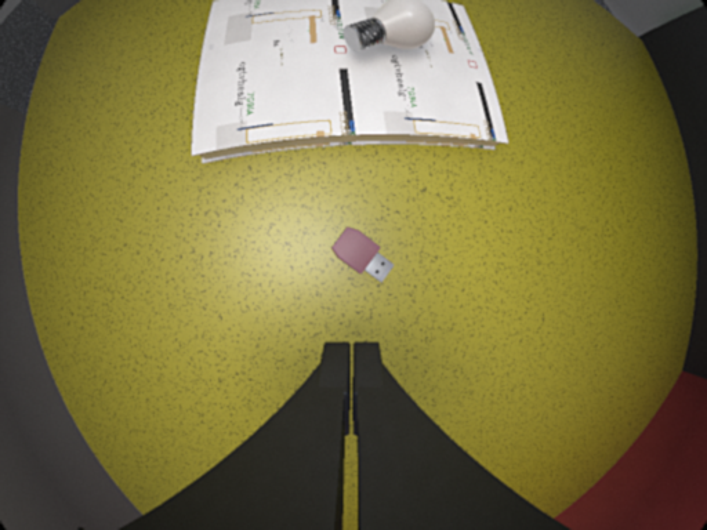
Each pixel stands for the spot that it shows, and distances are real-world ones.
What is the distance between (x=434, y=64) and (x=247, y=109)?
11.5 cm

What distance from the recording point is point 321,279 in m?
0.148

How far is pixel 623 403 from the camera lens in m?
0.226

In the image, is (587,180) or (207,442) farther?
(587,180)

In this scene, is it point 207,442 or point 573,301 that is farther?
point 573,301

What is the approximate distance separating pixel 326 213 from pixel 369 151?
0.044 m

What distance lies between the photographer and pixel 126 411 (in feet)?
0.434

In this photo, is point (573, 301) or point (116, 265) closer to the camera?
point (116, 265)

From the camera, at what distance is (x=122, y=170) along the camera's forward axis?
123 mm

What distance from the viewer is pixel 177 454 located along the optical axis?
0.140 m

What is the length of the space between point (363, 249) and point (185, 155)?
12.0 centimetres

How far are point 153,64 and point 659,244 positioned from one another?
613 millimetres

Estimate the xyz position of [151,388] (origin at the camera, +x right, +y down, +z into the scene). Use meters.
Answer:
(-0.138, 0.084, 0.135)

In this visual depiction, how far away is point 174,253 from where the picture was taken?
13.4 centimetres

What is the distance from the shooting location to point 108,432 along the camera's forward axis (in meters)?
0.129

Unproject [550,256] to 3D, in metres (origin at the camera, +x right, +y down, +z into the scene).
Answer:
(0.152, -0.007, 0.172)

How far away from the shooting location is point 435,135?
0.446 feet
